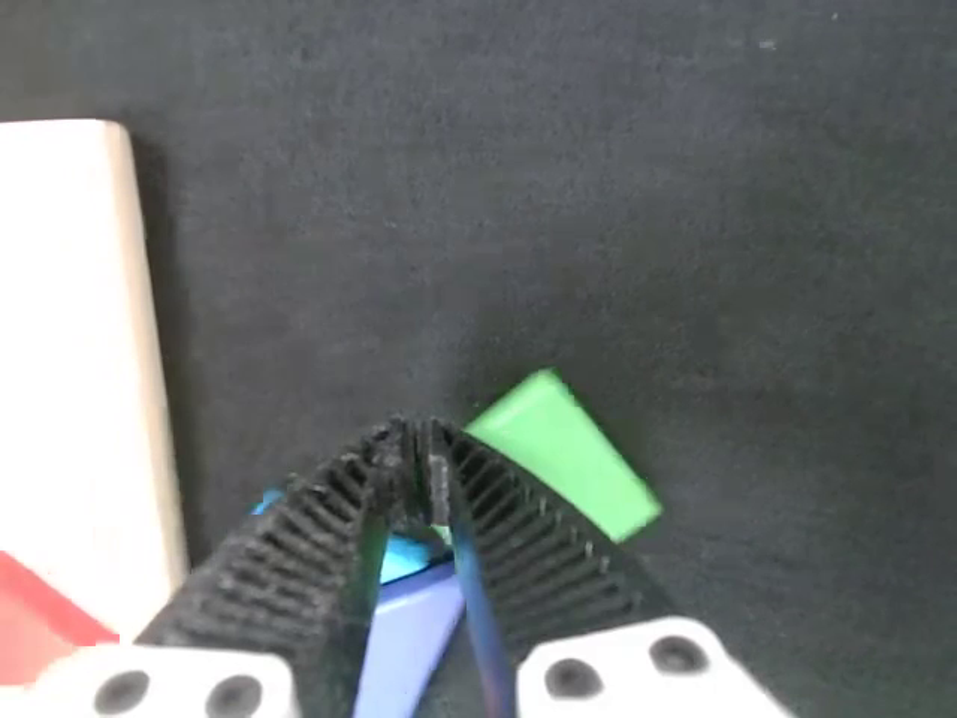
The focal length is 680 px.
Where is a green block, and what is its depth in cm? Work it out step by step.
Location: (536, 425)
Edges: (506, 396), (622, 540)
Span in pixels = sqrt((622 - 506)^2 + (540 - 396)^2) = 185 px
Physical span: about 3.5 cm
Distance from the camera = focal length * physical span / span in pixels = 680 * 3.5 / 185 = 12.9 cm
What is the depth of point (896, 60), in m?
0.12
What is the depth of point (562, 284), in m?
0.13
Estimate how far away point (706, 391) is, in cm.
13.2
